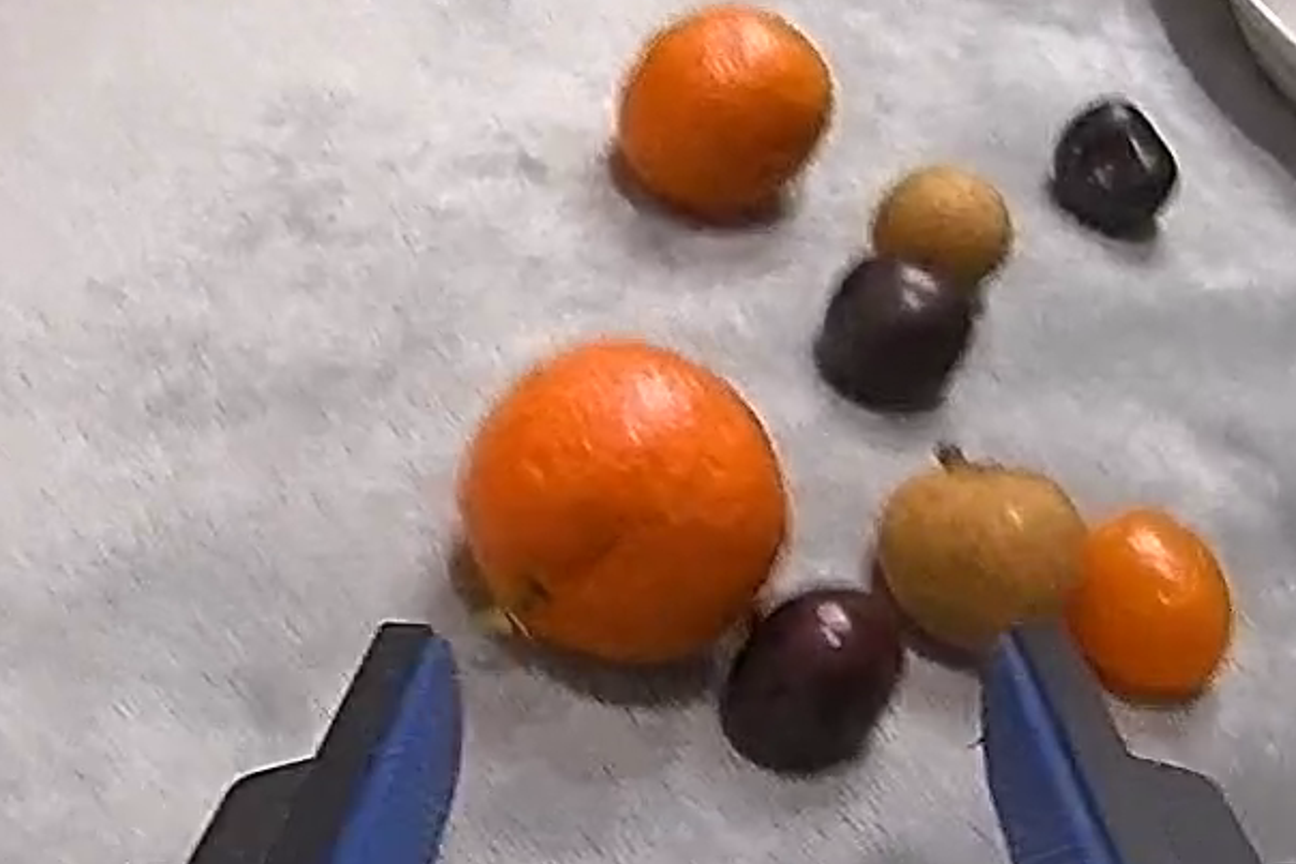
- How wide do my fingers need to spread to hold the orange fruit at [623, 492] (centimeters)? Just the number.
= 3.8
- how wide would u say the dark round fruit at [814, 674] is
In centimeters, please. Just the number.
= 1.9
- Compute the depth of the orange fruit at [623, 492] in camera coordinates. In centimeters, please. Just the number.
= 14.5
